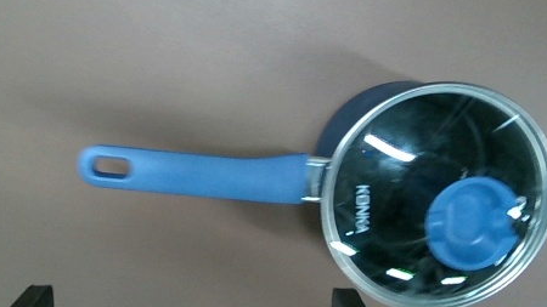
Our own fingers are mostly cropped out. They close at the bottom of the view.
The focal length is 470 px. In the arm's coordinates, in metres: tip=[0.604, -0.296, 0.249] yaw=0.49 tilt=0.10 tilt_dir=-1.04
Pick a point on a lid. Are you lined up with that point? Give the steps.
Lid: at (402, 233)
Where the gripper would land: (207, 163)
Gap right in the image ≈ 0.138 m
Gap up in the image ≈ -0.054 m
Image right, in the arm's axes = (cos(yaw), sin(yaw)) = (cos(0.49), sin(0.49)) = (0.882, 0.471)
Image up, in the arm's axes = (-sin(yaw), cos(yaw)) = (-0.471, 0.882)
Move = gap right × image right + gap up × image up = 0.138 × (0.882, 0.471) + (-0.054) × (-0.471, 0.882) = (0.147, 0.017) m
Goal = tip + move = (0.604, -0.296) + (0.147, 0.017) = (0.751, -0.279) m
Distance to move = √(0.147² + 0.017²) = 0.148 m
Lined up (within 0.02 m)? 0.148 ≥ 0.02, so no
